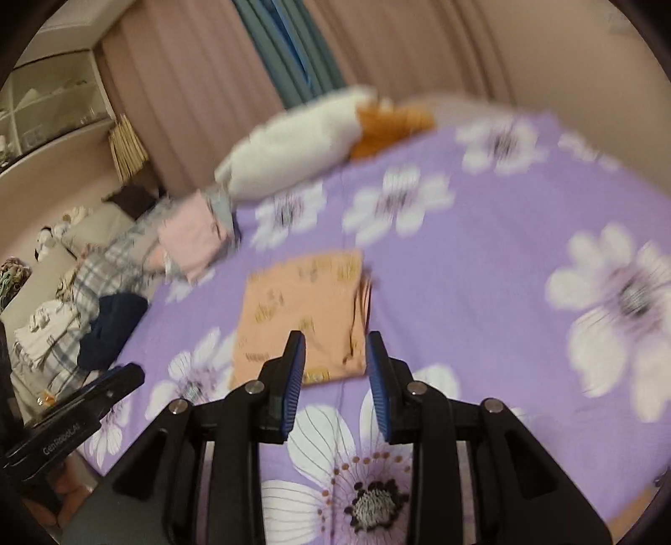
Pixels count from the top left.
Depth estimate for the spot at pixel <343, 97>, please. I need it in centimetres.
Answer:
54.5 centimetres.
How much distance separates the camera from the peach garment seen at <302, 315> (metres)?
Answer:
0.290 metres.
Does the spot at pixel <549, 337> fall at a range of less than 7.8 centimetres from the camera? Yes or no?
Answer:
No.
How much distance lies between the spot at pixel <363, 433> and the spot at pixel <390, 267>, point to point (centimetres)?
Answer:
21.3 centimetres.
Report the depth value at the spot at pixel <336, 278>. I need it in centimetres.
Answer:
30.1 centimetres.
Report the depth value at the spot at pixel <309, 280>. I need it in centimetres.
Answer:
32.0 centimetres.
